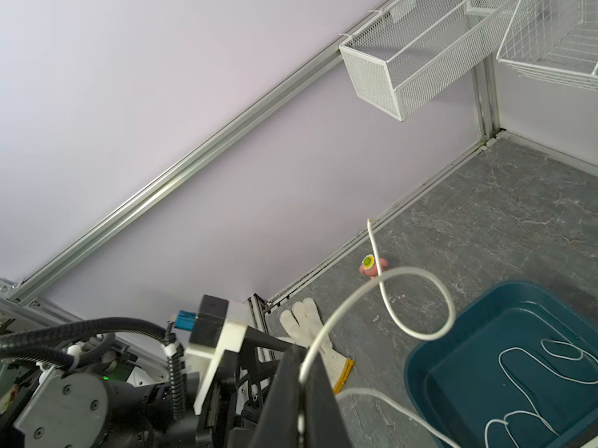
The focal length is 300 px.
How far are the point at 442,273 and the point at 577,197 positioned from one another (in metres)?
0.270

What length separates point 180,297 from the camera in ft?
2.366

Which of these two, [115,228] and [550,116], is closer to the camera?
[115,228]

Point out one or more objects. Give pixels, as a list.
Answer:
- white cable (408, 269)

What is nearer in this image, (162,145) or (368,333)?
(162,145)

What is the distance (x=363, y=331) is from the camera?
60.8cm

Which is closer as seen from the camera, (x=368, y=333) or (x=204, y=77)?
(x=204, y=77)

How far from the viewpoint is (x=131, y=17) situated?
0.413m

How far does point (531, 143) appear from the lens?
0.648 metres

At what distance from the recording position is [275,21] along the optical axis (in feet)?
1.551

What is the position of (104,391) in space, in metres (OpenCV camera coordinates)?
(-0.152, 0.121, 0.245)

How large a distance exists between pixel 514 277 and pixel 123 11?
736 mm

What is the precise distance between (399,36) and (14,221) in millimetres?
751

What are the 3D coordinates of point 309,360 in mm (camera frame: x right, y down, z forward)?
(3, 37, 90)

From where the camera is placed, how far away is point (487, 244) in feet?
1.893

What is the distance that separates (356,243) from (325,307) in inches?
6.54

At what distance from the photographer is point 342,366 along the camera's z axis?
58.1 cm

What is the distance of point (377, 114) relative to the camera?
63.0cm
